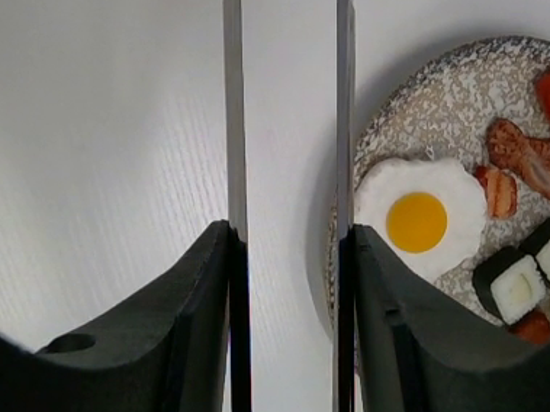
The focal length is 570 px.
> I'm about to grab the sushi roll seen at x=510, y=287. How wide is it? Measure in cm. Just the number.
4.5
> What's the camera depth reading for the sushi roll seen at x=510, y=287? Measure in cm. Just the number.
38.6
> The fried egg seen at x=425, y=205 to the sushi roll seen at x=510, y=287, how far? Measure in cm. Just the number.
9.2
